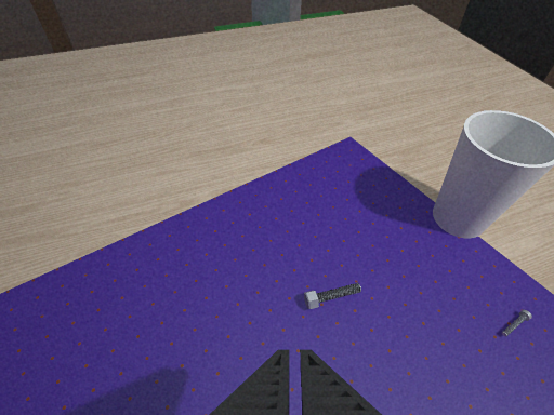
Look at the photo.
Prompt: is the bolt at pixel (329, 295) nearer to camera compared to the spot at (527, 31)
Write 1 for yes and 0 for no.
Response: 1

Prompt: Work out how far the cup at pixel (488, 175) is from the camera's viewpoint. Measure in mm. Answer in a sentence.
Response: The distance from the camera to the cup at pixel (488, 175) comes out to 253 mm.

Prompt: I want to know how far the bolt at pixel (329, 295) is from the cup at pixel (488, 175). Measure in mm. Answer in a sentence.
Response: The cup at pixel (488, 175) lies at a distance from the bolt at pixel (329, 295) of about 147 mm.

